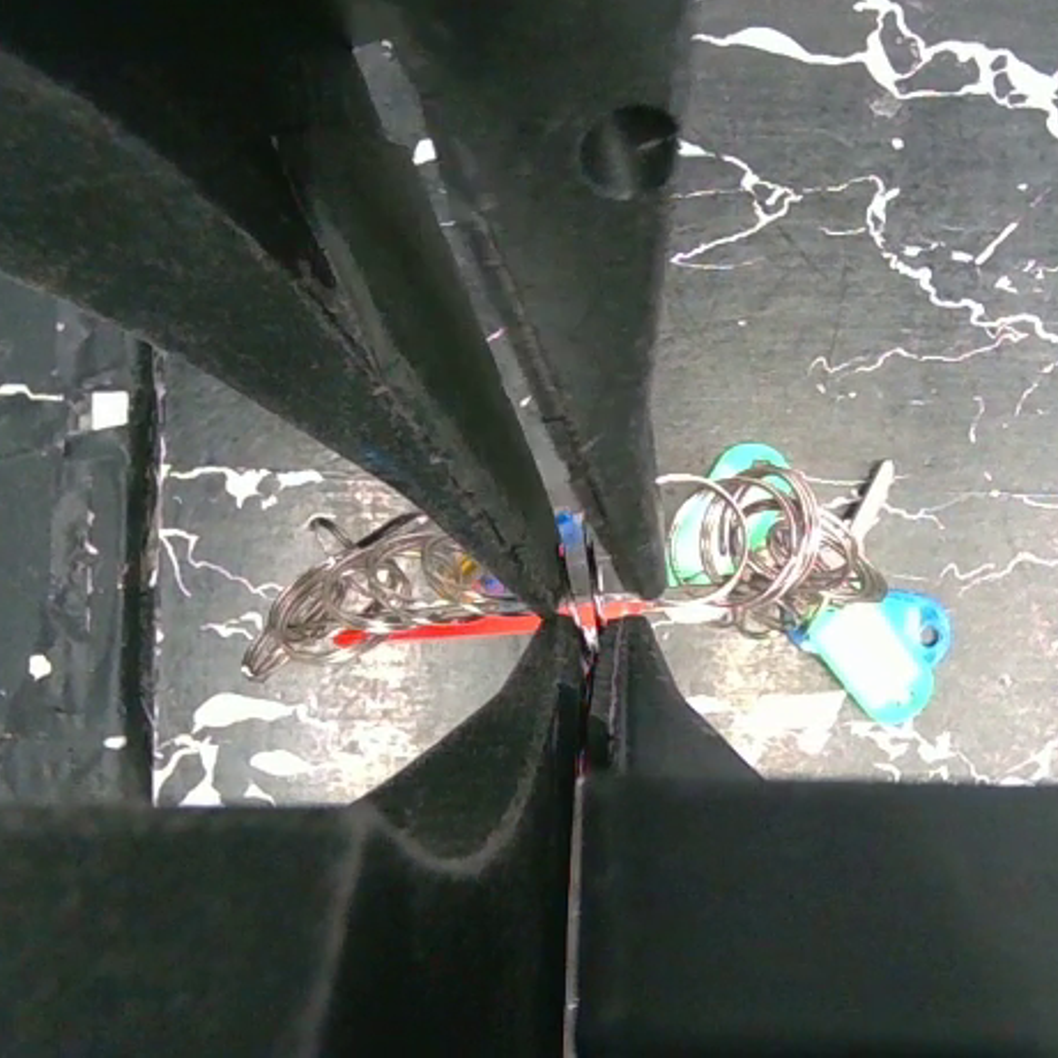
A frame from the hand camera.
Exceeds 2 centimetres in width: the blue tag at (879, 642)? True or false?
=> true
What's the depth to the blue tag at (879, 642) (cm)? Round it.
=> 28 centimetres
